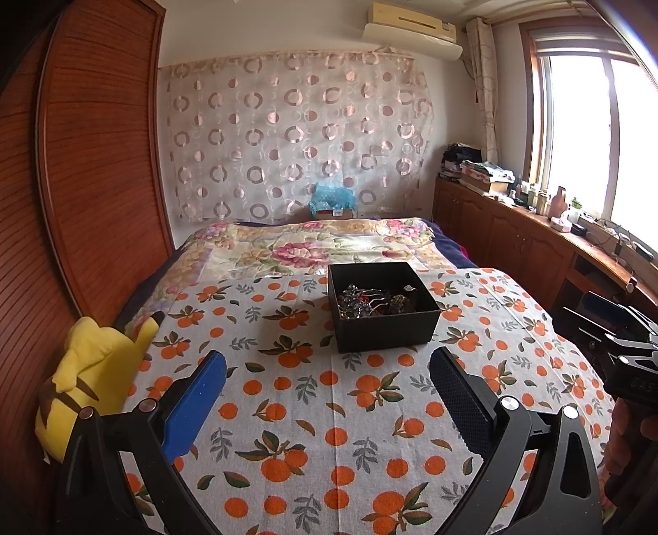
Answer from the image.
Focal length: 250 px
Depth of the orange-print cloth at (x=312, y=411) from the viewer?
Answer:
~23.7 centimetres
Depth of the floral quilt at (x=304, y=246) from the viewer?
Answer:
~126.9 centimetres
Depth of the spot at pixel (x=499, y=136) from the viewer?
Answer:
~154.7 centimetres
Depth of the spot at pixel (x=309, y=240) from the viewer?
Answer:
~132.8 centimetres
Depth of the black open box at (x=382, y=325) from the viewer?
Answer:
~28.7 centimetres
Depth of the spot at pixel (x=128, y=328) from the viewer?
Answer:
~60.4 centimetres
